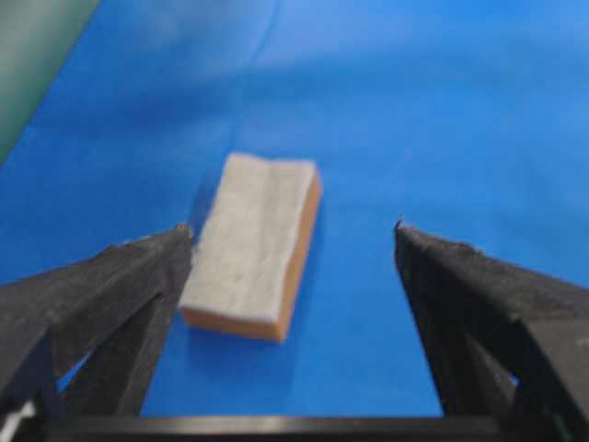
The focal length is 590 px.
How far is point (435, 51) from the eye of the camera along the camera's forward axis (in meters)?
0.427

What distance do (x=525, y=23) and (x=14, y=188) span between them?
1.259 feet

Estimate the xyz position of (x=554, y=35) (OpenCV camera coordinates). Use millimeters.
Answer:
(197, -132, 424)

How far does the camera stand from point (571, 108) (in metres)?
0.382

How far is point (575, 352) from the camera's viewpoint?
0.088 meters

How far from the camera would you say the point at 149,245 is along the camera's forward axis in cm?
14.0

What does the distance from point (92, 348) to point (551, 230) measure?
29.6 cm

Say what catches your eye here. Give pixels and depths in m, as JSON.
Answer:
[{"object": "sponge", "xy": [253, 245], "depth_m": 0.310}]

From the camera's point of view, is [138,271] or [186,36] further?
[186,36]

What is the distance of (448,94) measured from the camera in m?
0.401

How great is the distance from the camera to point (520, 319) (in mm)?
93

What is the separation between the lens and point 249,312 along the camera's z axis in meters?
0.291

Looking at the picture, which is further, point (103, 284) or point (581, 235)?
point (581, 235)

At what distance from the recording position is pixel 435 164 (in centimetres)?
37.0

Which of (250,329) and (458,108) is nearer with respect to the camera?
(250,329)

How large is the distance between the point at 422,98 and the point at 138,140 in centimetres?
19.8

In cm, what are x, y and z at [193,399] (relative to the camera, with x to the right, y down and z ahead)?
(-4.7, 9.4, 30.1)

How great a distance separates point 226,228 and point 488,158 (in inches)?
6.78
